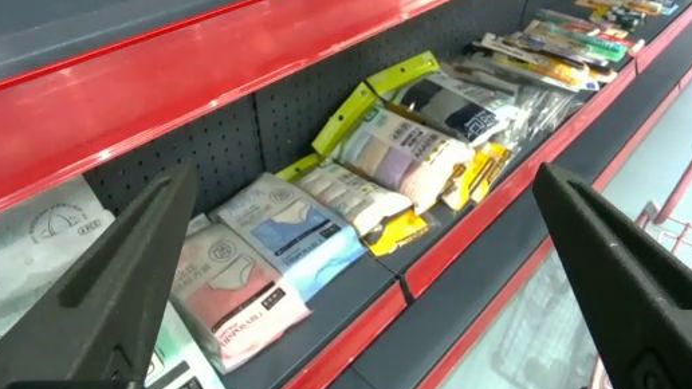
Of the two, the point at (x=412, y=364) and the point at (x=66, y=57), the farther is the point at (x=412, y=364).
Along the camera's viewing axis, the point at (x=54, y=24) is 18.5 cm out.
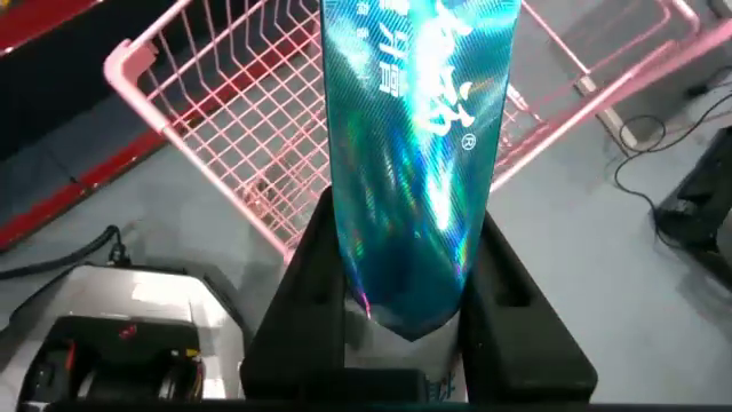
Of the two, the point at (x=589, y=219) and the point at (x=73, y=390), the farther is the point at (x=589, y=219).
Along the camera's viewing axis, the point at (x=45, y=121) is 89.9 cm out.
